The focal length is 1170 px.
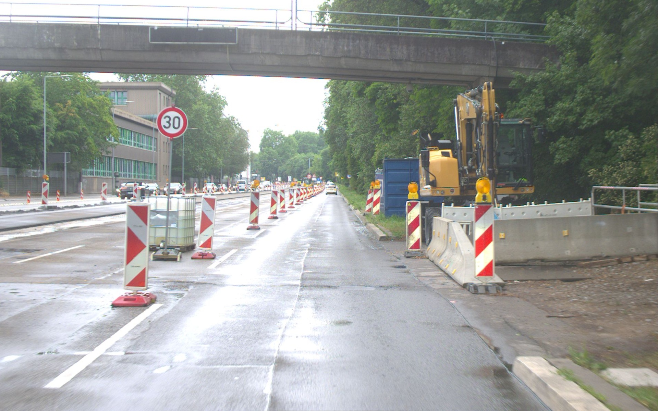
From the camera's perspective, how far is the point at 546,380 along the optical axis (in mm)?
8497

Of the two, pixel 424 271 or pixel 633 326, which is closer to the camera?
pixel 633 326

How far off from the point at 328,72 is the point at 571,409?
1102 inches

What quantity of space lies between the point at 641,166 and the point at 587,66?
393cm

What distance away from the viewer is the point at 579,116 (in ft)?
102

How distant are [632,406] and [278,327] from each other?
5.39 m

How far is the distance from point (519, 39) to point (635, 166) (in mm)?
8948

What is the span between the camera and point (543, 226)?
2159cm

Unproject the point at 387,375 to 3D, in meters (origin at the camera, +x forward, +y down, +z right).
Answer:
(9.31, 1.38, 0.48)

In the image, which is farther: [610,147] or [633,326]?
[610,147]

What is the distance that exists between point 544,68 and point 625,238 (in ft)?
41.4

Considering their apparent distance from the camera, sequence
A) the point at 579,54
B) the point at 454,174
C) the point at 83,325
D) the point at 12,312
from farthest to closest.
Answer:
the point at 579,54
the point at 454,174
the point at 12,312
the point at 83,325

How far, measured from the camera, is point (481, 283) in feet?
54.8

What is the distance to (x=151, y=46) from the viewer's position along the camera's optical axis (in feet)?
109

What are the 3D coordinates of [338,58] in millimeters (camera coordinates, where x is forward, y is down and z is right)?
(33217, -4023, 314)

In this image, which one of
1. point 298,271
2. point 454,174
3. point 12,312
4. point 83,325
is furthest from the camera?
point 454,174

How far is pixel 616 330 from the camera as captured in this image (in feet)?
41.0

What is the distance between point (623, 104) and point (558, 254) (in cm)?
1081

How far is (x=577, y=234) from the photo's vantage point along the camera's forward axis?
2151 centimetres

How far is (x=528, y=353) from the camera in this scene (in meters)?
10.5

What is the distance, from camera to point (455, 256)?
20712 mm

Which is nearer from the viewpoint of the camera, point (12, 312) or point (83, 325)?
point (83, 325)

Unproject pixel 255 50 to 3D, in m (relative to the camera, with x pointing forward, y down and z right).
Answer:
(33.06, -4.23, -2.02)
